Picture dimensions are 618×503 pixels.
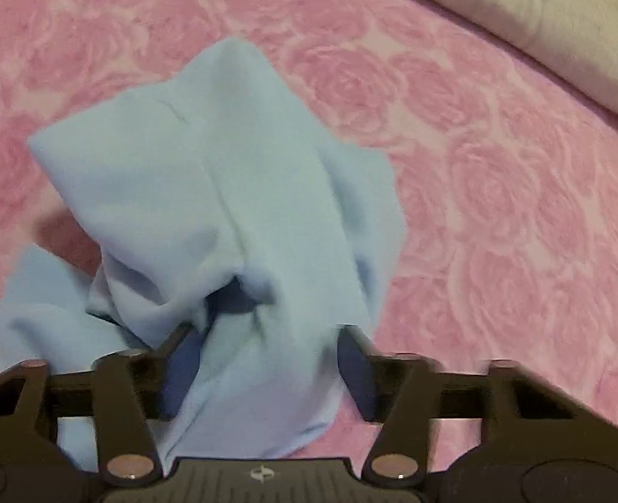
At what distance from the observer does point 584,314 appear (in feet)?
1.32

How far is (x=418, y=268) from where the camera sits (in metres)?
0.36

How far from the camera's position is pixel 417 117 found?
43.7cm

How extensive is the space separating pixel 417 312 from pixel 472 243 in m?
0.10

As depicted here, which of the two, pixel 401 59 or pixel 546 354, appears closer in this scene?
pixel 546 354

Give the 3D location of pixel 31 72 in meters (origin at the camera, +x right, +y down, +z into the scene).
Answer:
(-0.248, -0.163, 0.319)

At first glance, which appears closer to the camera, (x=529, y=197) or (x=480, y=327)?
(x=480, y=327)

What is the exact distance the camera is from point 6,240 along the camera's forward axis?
0.846 feet

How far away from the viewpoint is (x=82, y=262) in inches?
10.65

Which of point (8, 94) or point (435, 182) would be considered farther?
point (435, 182)

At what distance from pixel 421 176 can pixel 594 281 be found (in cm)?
24.9

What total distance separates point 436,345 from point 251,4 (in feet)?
1.31

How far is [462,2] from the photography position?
1.798 feet

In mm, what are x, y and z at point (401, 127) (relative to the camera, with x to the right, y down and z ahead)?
(94, -122, 422)

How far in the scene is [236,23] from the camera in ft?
1.37

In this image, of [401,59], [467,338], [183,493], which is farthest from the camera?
[401,59]

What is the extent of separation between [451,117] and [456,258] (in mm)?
173

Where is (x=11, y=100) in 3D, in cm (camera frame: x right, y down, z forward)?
(-25.4, -13.0, 30.1)

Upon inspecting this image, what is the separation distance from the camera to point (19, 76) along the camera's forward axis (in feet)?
1.03

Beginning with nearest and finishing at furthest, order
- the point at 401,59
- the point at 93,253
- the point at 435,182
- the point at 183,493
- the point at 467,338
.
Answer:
the point at 183,493 < the point at 93,253 < the point at 467,338 < the point at 435,182 < the point at 401,59

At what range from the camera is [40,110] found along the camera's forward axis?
30.7 centimetres

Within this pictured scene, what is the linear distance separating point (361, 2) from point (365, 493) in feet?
1.89

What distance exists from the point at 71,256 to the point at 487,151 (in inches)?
16.44
